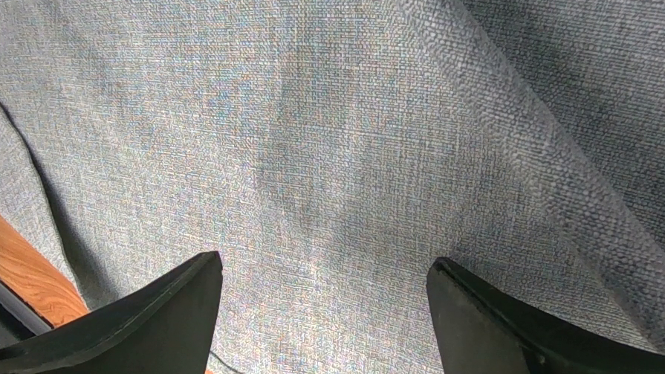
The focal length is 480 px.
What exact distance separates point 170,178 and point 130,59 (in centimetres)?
5.0

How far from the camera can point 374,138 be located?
150 mm

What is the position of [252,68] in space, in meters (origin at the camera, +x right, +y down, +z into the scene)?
(-0.027, -0.041, 0.166)

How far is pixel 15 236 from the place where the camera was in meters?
0.28

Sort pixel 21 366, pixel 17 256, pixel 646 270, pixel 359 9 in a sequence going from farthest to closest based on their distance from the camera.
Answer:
pixel 17 256, pixel 359 9, pixel 646 270, pixel 21 366

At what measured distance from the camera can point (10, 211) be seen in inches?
10.75

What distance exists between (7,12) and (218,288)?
0.18 metres

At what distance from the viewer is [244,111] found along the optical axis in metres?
0.17

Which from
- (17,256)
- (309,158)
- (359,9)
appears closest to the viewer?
(359,9)

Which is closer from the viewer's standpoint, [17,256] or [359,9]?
[359,9]

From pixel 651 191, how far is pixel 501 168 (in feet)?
0.12

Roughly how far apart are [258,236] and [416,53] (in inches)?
3.59

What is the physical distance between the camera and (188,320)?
11.4 centimetres

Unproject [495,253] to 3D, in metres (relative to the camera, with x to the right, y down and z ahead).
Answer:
(0.048, 0.020, 0.141)

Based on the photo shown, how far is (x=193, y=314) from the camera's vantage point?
118 mm

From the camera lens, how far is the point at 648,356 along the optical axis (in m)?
0.07

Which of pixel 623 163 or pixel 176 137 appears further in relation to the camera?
pixel 176 137

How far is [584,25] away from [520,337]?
7.8 centimetres

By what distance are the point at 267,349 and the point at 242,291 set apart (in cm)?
2.8

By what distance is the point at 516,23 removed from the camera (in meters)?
0.12

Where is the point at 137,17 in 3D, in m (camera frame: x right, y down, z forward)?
(-0.075, -0.065, 0.185)

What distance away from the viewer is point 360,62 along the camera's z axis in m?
0.15

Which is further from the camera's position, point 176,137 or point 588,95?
point 176,137
